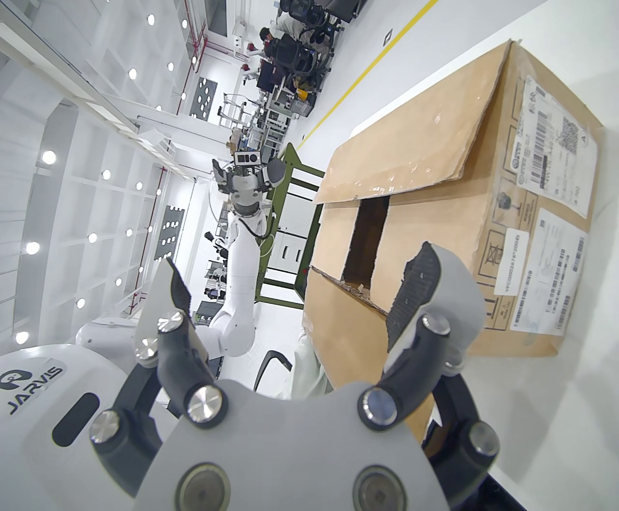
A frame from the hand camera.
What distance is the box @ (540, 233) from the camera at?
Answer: Roughly 0.17 meters.
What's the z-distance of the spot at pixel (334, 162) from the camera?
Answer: Roughly 0.43 meters from the viewpoint.
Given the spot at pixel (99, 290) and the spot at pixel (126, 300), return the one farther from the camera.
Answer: The farther one is the spot at pixel (126, 300).
